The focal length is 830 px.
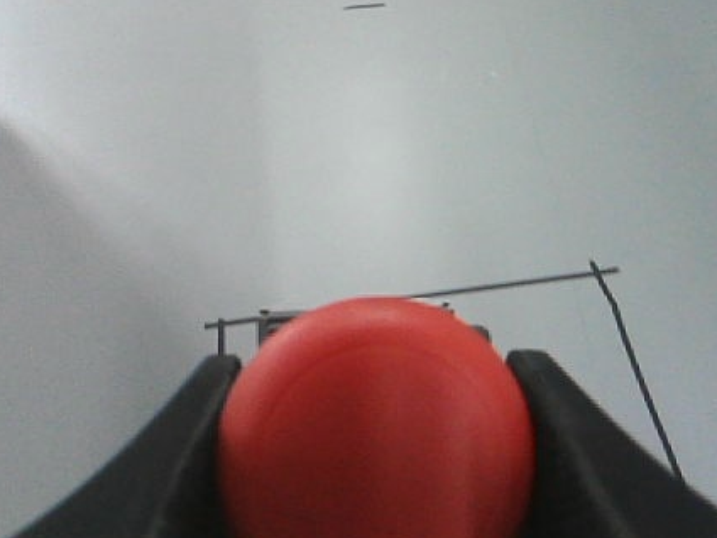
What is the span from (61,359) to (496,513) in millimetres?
1289

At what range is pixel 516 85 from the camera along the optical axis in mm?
1581

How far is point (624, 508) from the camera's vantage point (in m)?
0.080

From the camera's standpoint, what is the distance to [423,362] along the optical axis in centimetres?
9.8

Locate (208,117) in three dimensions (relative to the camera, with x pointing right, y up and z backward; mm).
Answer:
(-284, 288, -1575)

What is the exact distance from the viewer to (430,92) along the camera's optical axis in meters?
1.584

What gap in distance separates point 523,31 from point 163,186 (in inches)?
31.07

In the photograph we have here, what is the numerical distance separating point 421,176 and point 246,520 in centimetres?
138.2

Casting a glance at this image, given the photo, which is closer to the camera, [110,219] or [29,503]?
[29,503]

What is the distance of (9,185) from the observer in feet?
4.947

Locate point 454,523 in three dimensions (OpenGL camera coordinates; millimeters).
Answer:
(11, -28, -95)

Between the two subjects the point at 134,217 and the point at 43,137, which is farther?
the point at 43,137

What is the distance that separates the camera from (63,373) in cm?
128.4

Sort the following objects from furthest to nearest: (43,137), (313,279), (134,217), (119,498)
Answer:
(43,137) > (134,217) > (313,279) > (119,498)

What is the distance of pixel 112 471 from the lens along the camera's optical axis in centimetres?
8.7

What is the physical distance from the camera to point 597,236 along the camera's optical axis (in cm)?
136.9

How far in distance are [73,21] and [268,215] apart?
712 millimetres

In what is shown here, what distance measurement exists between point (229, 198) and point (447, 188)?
38.1 centimetres

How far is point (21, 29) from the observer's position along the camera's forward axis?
5.770 feet

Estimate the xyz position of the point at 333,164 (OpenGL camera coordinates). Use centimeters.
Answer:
(-4.4, 18.7, -148.7)

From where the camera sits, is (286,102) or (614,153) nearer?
(614,153)

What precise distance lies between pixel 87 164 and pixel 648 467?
154.4 centimetres

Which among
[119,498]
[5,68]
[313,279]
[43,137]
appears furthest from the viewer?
[5,68]
